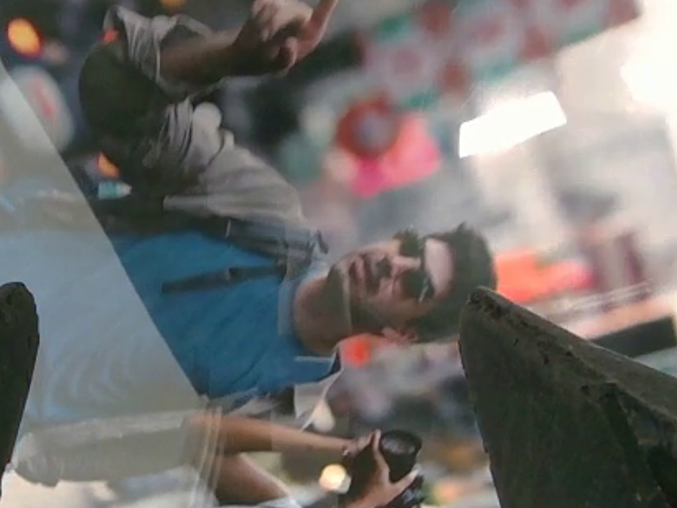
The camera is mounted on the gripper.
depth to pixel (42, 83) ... 189 millimetres
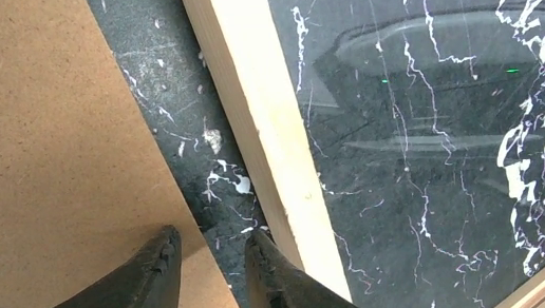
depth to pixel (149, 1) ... 121 millimetres
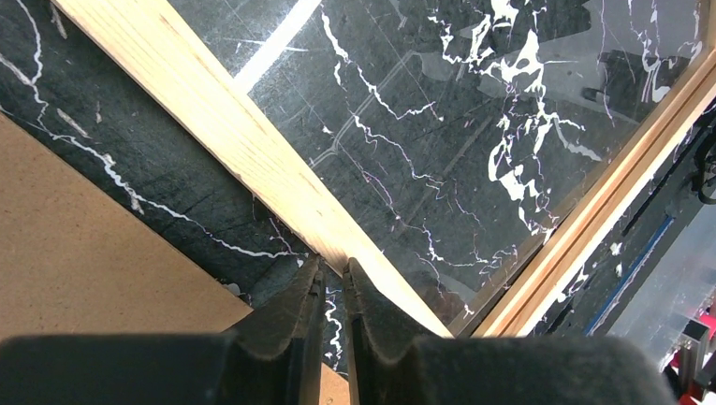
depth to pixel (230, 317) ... 149 millimetres
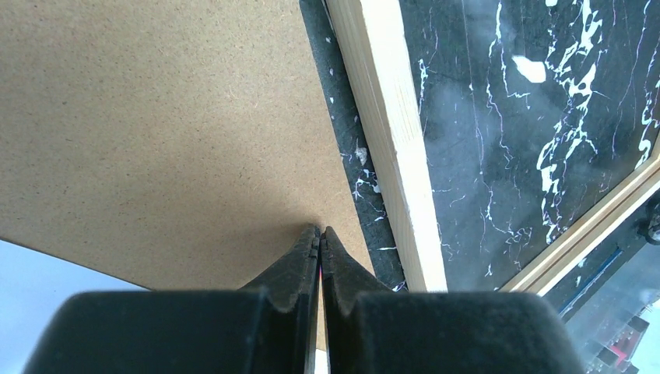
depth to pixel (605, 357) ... 747 millimetres
